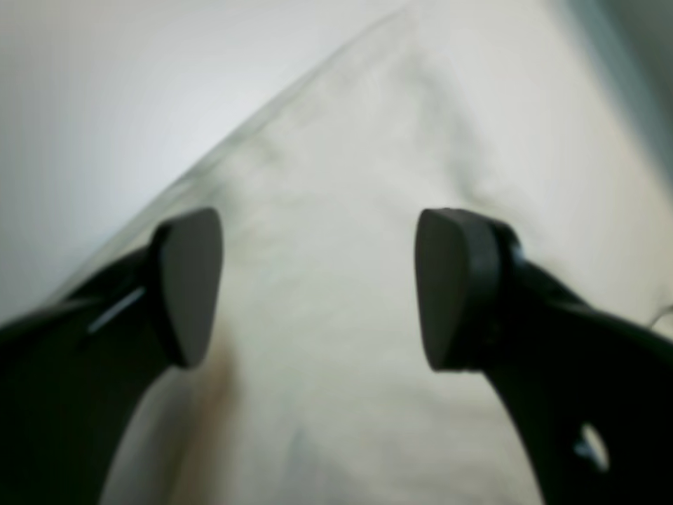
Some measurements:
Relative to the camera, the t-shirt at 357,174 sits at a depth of 24.2 centimetres.
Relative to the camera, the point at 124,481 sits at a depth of 15.3 centimetres.
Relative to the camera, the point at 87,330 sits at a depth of 6.1 centimetres.
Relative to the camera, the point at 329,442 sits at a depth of 20.0 centimetres.
